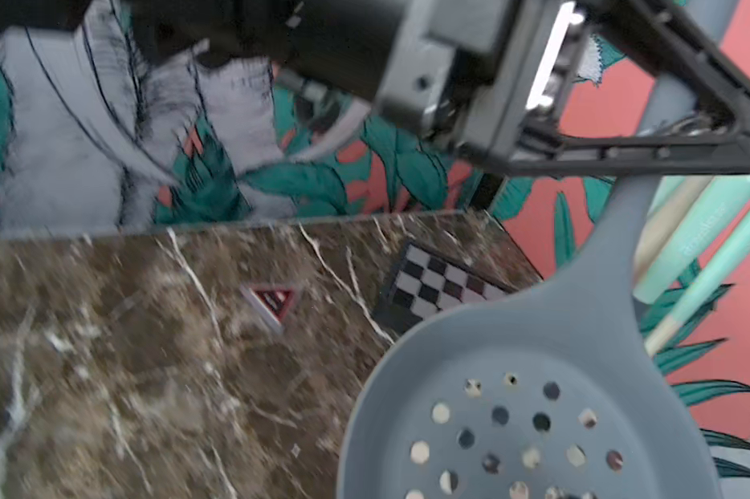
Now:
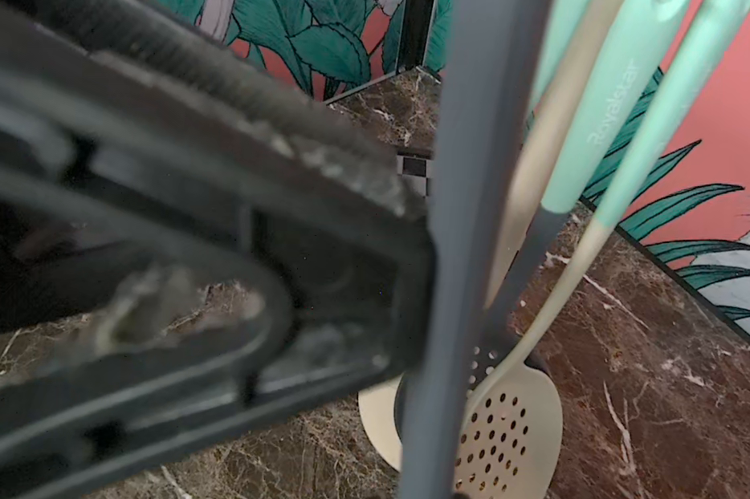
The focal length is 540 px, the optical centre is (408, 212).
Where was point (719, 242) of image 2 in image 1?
[730, 438]
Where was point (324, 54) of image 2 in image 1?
[414, 176]
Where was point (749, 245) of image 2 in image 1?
out of view
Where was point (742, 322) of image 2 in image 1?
out of view
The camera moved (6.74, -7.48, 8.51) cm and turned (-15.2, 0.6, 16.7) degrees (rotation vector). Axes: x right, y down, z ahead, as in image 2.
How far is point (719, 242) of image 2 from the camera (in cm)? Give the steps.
In image 1: (730, 438)
Lens distortion: small, but non-square pixels can throw off triangulation
Estimated depth: about 60.4 cm
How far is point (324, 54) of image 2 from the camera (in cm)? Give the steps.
In image 1: (414, 176)
Lens distortion: small, but non-square pixels can throw off triangulation
Estimated depth: about 73.2 cm
